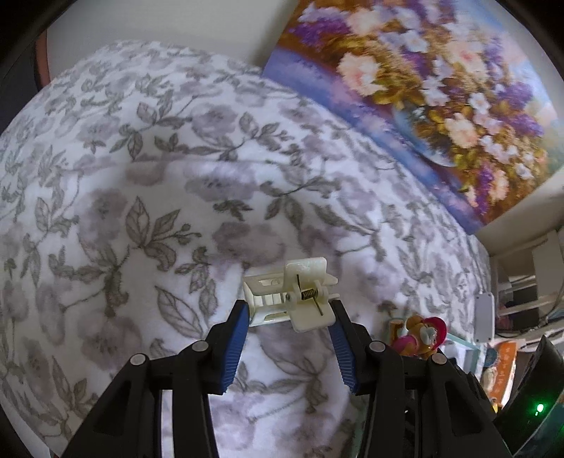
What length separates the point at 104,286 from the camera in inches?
5.56

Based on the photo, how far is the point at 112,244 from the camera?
15.4cm

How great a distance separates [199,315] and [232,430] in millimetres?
117

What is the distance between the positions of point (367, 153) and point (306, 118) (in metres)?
0.116

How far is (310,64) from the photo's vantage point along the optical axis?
0.860 feet

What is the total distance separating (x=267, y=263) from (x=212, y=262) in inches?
2.06

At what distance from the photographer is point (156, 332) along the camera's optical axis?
151 millimetres

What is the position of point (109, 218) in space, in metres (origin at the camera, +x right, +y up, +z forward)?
(-0.171, 0.029, 0.158)

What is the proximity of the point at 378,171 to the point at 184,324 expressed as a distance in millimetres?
340

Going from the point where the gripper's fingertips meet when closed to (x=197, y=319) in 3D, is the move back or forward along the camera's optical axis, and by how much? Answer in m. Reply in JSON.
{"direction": "forward", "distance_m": 0.037}

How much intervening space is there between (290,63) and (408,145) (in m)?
0.254

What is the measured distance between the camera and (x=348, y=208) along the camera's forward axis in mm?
264

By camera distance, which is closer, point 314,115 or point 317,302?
point 317,302

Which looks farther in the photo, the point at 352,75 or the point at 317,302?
the point at 352,75

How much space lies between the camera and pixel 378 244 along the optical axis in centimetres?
26.4

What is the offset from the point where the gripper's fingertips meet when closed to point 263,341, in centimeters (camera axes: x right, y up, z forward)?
(-1.9, -4.9, 5.2)

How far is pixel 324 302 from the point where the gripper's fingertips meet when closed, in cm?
3.2

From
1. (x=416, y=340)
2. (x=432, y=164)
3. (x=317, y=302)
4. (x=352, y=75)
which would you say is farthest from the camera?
(x=432, y=164)

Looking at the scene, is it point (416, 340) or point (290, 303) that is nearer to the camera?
point (290, 303)

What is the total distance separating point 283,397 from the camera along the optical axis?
0.171 m

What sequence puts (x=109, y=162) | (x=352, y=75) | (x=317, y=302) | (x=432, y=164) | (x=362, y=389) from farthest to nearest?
(x=432, y=164) > (x=352, y=75) > (x=109, y=162) > (x=317, y=302) > (x=362, y=389)

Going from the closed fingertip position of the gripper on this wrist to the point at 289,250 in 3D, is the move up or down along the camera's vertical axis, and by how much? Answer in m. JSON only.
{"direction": "up", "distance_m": 0.032}

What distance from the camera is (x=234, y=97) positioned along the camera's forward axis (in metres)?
0.258

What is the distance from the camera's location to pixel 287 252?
216 mm

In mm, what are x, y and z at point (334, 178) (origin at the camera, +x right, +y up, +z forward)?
(60, 85, 251)

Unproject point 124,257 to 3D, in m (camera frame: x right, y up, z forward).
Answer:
(-0.145, -0.008, 0.157)
